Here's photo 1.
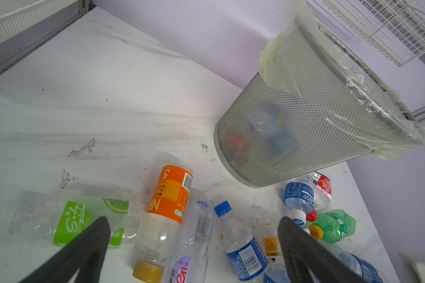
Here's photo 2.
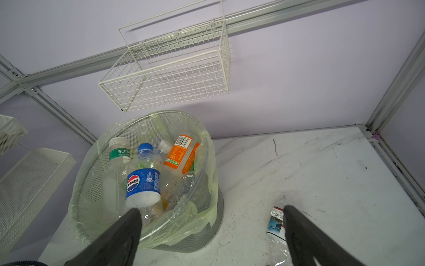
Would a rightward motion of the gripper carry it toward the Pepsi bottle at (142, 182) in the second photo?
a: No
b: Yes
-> a: No
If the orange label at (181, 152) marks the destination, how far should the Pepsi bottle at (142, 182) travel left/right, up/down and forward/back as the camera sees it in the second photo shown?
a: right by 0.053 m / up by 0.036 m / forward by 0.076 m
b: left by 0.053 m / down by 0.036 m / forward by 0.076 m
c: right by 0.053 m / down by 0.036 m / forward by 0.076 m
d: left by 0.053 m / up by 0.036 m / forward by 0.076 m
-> a: right by 0.053 m / up by 0.036 m / forward by 0.076 m
